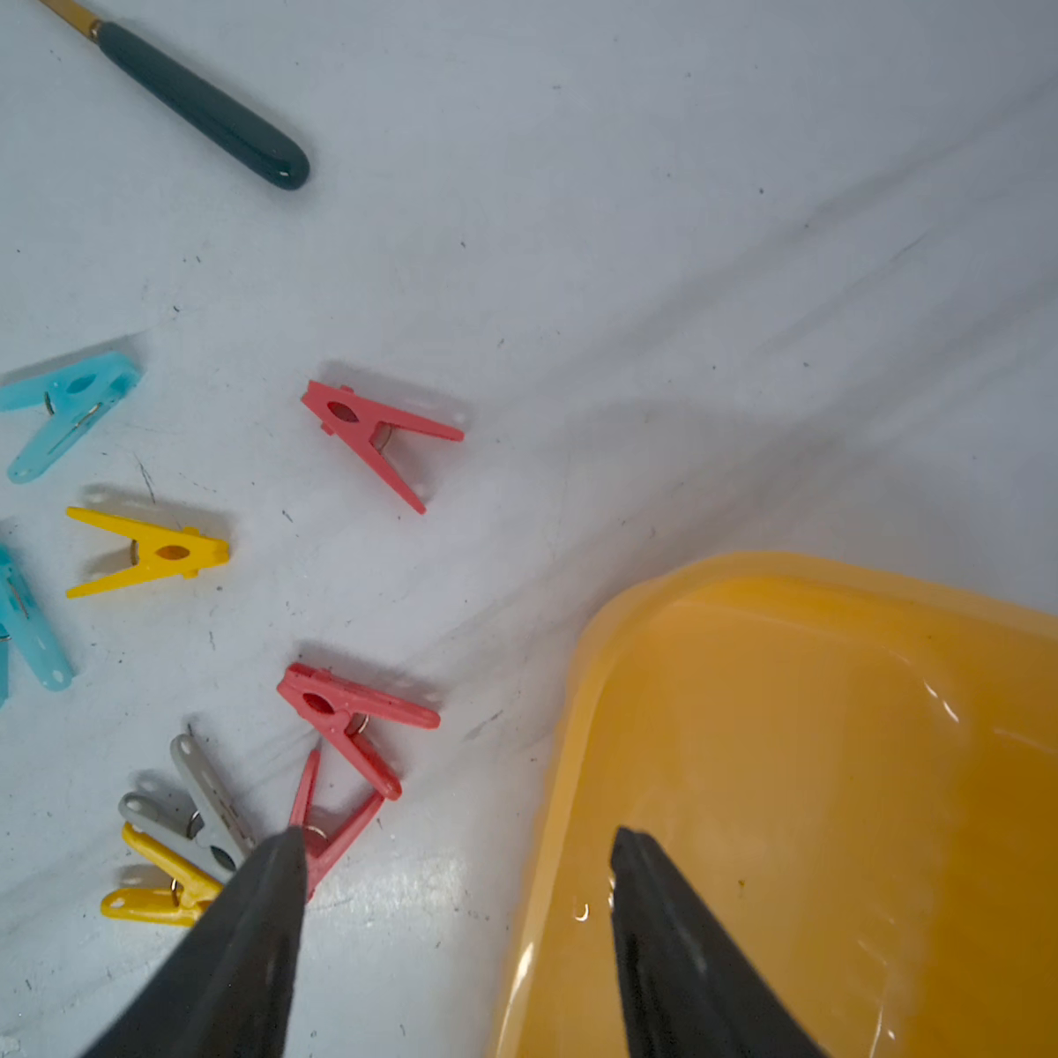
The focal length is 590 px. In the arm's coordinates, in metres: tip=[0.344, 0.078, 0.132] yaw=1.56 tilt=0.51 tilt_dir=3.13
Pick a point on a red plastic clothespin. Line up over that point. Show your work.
Red plastic clothespin: at (348, 832)
Where the gripper would land: (465, 696)
Gap right in the picture ≈ -0.039 m
Gap up in the picture ≈ -0.041 m
Picture right, in the arm's axes = (cos(yaw), sin(yaw)) = (cos(1.56), sin(1.56)) = (0.011, 1.000)
Picture up, in the arm's axes = (-sin(yaw), cos(yaw)) = (-1.000, 0.011)
Move = gap right × picture right + gap up × picture up = -0.039 × (0.011, 1.000) + (-0.041) × (-1.000, 0.011) = (0.041, -0.039) m
Goal = tip + move = (0.344, 0.078) + (0.041, -0.039) = (0.385, 0.039) m
Distance to move = √(0.041² + (-0.039)²) = 0.057 m
Lined up before moving (within 0.02 m)? 0.057 ≥ 0.02, so no
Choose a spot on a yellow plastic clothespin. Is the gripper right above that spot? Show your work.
Yellow plastic clothespin: at (146, 906)
Where the gripper would land: (465, 696)
Gap right in the picture ≈ -0.109 m
Gap up in the picture ≈ -0.068 m
Picture right, in the arm's axes = (cos(yaw), sin(yaw)) = (cos(1.56), sin(1.56)) = (0.011, 1.000)
Picture up, in the arm's axes = (-sin(yaw), cos(yaw)) = (-1.000, 0.011)
Move = gap right × picture right + gap up × picture up = -0.109 × (0.011, 1.000) + (-0.068) × (-1.000, 0.011) = (0.067, -0.110) m
Goal = tip + move = (0.344, 0.078) + (0.067, -0.110) = (0.411, -0.032) m
Distance to move = √(0.067² + (-0.110)²) = 0.129 m
Lined up (within 0.02 m)? 0.129 ≥ 0.02, so no
